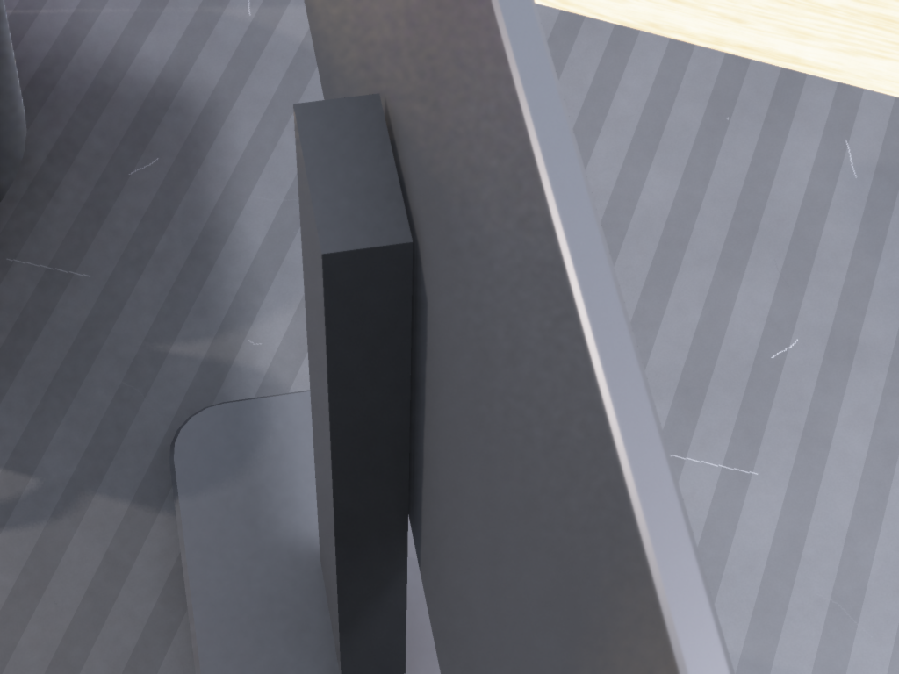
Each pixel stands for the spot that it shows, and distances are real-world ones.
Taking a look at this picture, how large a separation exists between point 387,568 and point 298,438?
0.472ft

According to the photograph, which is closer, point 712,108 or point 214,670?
point 214,670

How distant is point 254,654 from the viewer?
0.751 m

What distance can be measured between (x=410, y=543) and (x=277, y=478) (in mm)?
62

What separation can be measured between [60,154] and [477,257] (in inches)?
20.54

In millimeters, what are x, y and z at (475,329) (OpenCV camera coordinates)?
(6, -2, 443)

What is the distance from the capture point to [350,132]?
55.0cm

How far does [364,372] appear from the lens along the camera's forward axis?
1.886 feet

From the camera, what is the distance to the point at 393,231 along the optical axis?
0.530 meters

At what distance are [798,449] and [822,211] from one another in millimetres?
132

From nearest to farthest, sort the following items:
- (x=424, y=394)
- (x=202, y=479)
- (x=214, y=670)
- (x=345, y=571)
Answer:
(x=424, y=394) → (x=345, y=571) → (x=214, y=670) → (x=202, y=479)

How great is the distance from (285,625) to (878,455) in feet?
0.858

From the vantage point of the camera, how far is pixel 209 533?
78.2 centimetres

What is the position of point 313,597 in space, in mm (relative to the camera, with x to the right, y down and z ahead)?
(-54, 103, 766)

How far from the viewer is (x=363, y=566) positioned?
2.205 feet

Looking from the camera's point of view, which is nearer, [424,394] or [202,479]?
[424,394]

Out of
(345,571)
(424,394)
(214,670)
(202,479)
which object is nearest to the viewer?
(424,394)

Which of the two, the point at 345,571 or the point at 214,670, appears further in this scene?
the point at 214,670

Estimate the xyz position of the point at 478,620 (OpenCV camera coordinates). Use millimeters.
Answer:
(8, 75, 513)

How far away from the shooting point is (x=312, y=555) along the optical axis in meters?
0.777

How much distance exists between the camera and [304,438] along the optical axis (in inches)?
31.84

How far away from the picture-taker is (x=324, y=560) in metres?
0.744

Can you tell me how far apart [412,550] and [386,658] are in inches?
2.29
